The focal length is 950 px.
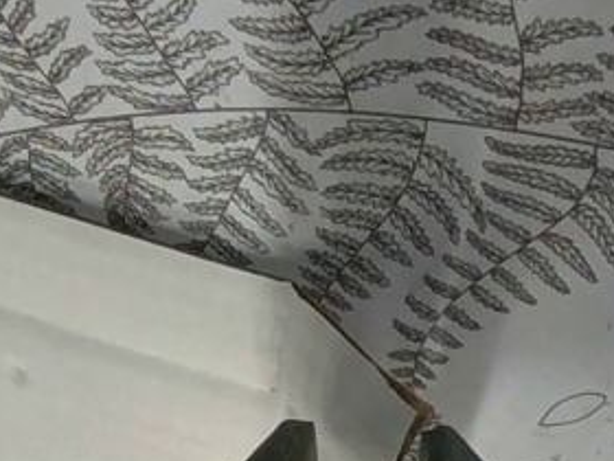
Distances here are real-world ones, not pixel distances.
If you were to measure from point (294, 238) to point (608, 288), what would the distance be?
0.051 m

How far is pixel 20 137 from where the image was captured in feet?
0.534

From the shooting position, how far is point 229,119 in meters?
0.151

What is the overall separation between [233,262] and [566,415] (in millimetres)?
63

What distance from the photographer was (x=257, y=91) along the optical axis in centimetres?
14.7

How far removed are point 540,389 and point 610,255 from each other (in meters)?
0.028

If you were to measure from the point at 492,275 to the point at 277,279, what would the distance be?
0.119 ft

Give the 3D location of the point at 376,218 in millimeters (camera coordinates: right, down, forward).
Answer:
(11, -2, 152)

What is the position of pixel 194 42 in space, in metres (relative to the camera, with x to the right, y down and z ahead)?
(-0.017, -0.028, 0.147)

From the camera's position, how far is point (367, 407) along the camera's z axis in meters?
0.159

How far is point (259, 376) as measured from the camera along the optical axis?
0.559 feet

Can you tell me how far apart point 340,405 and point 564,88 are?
0.065m

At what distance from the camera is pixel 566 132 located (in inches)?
5.41

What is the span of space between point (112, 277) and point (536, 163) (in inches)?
2.98

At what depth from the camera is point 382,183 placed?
14.9 centimetres

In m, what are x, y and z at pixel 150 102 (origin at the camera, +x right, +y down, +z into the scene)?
(-0.024, -0.020, 0.153)

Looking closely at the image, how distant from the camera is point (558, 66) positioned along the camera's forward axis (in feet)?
0.438

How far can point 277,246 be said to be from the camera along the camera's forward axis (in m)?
0.159
